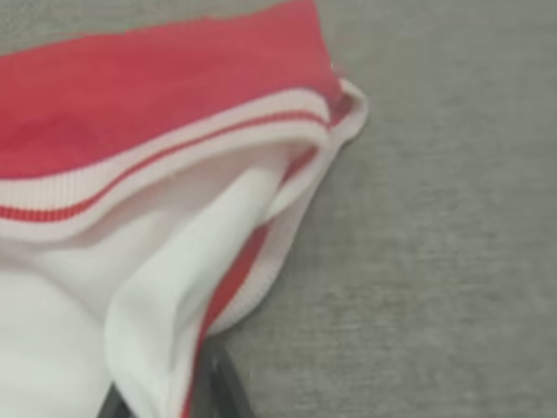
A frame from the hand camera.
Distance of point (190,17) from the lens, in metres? approx. 0.162 m
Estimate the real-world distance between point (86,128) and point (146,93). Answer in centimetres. approx. 1.4 cm
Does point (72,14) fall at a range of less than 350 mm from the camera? yes
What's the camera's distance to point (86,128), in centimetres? approx. 12.2 cm
